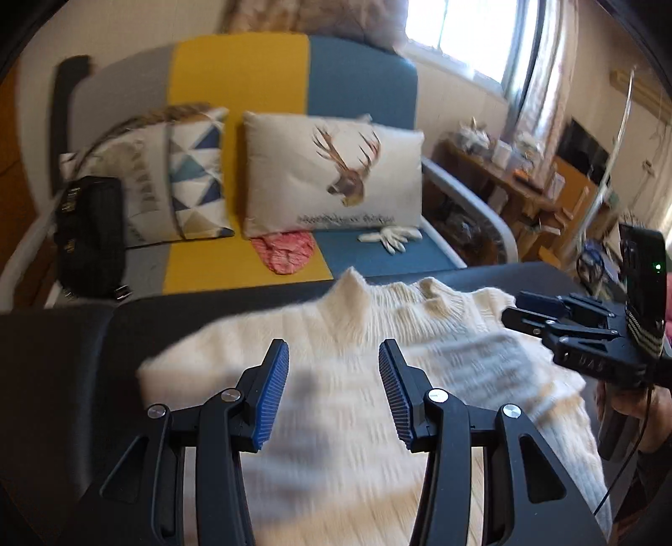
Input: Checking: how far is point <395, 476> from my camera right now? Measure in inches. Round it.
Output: The camera is 5 inches from point <395, 476>.
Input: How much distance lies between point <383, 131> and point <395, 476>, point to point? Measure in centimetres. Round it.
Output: It comes to 72 centimetres.
